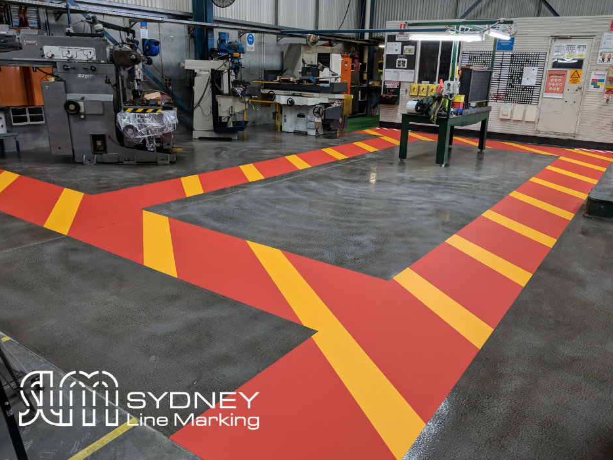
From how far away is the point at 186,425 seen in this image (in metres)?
1.99

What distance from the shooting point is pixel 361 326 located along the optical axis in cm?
277

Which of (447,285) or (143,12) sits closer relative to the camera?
(447,285)

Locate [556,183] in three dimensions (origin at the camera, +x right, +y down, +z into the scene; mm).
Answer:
(3694, -695, 6639)

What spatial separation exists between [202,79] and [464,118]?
4949mm

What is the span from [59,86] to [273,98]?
4556 millimetres

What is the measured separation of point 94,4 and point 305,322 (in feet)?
26.5

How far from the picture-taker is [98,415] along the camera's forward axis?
6.65 feet

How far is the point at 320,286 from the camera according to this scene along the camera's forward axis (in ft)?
10.7

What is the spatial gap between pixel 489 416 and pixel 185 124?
949 centimetres

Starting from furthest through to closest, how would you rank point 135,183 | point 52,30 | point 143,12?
point 143,12, point 52,30, point 135,183

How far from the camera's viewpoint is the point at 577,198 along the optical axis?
5.80m

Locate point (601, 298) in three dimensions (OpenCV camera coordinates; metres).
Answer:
(2.10, 0.48, 3.19)

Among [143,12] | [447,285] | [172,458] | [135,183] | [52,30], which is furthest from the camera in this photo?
[143,12]

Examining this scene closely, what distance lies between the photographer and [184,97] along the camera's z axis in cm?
1020

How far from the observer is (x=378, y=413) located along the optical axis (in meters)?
2.07

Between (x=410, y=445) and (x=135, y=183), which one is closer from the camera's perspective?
(x=410, y=445)

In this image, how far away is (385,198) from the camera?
5540 mm

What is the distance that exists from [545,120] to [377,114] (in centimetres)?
660

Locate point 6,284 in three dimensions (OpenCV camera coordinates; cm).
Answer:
(-208, 38, 320)

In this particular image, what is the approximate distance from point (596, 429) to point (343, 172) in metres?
5.25

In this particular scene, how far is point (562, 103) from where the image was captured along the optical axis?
961cm

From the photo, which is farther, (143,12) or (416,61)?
(416,61)
